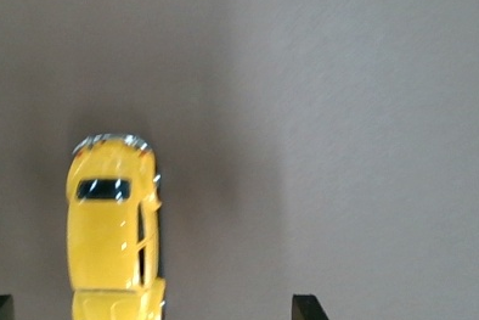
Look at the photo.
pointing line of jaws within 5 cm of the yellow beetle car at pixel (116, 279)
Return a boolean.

true

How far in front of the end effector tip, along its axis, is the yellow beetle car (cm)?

5.3

